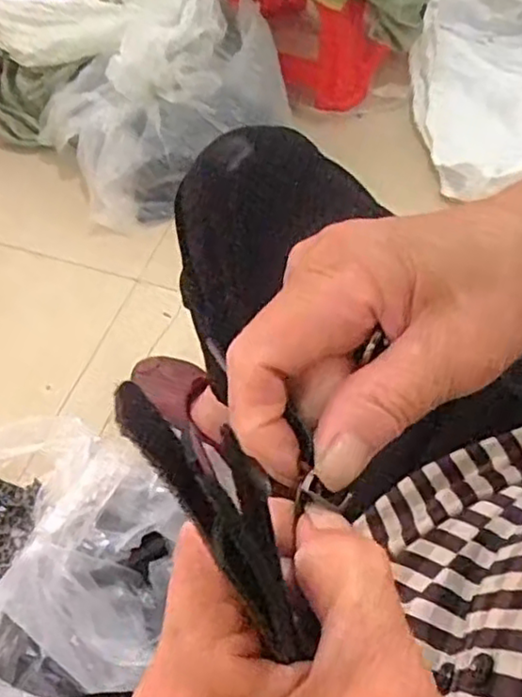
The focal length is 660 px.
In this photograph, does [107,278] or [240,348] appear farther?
[107,278]

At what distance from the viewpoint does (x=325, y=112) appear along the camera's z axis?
1.253 m

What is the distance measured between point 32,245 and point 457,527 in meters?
0.945

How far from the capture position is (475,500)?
345 mm

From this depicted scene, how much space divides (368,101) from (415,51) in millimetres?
115

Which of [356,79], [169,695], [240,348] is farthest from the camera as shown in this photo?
[356,79]

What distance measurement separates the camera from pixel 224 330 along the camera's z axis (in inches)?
22.25

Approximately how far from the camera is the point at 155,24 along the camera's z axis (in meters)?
1.069

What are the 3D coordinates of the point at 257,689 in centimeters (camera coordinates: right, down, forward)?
(-0.1, 7.5, 14.5)

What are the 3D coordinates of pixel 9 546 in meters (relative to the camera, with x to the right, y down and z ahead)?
(-0.304, 0.240, 0.776)

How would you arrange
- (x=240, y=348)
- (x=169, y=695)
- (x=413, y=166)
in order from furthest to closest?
1. (x=413, y=166)
2. (x=240, y=348)
3. (x=169, y=695)

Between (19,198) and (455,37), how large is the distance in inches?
34.22

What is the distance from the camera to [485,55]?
4.062 feet

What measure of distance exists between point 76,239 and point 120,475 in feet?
1.784

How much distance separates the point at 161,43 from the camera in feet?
3.488

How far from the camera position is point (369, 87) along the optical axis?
1.217 metres

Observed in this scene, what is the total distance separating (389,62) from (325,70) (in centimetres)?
11.2

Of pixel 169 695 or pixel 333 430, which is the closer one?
pixel 169 695

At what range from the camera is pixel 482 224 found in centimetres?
21.1

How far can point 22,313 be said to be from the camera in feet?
3.340

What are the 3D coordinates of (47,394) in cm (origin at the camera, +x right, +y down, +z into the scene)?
(-31.1, 6.7, 93.6)

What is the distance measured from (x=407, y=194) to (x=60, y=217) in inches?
27.91
